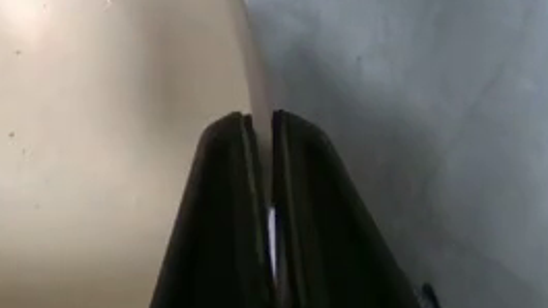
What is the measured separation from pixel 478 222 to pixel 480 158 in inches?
2.50

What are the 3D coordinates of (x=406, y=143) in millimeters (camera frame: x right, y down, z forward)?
(132, -10, 707)

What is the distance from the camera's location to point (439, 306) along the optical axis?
0.699m

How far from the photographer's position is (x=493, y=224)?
0.691 meters

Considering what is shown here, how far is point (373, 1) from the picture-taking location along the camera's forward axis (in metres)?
0.710

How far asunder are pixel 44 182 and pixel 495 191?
0.583 m

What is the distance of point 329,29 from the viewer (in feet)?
2.357

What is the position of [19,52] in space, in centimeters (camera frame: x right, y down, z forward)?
(-6.8, -2.7, 17.7)

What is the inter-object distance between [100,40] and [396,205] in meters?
0.569

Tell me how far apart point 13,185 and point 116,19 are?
5.5cm

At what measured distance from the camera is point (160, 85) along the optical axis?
0.165m

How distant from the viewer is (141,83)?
16.8 centimetres

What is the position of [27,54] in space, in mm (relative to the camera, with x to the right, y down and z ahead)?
(-66, -27, 176)

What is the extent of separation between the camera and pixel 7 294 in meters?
0.168

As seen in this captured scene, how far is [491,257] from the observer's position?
691 millimetres

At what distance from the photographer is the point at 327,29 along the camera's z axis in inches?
28.27
